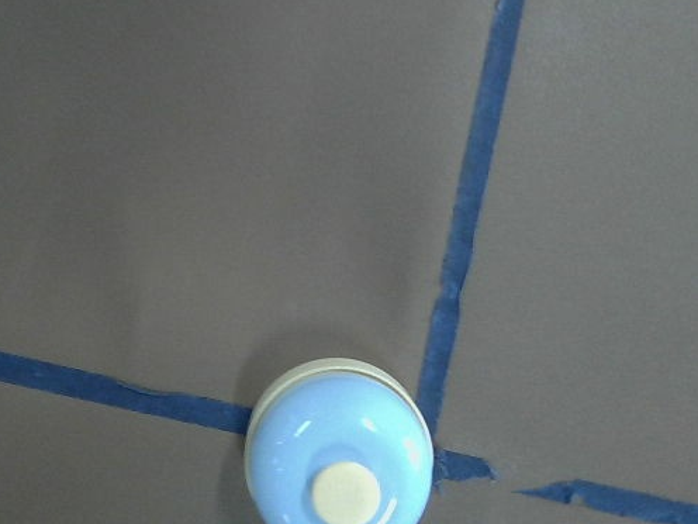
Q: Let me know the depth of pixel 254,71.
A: About 9 inches from the camera.
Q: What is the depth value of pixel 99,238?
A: Its depth is about 9 inches.
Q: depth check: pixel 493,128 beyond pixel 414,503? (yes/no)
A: yes
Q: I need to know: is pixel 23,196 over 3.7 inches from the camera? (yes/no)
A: yes
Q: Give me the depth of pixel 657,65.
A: Somewhere near 9 inches.
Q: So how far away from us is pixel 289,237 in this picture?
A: Maybe 9 inches.
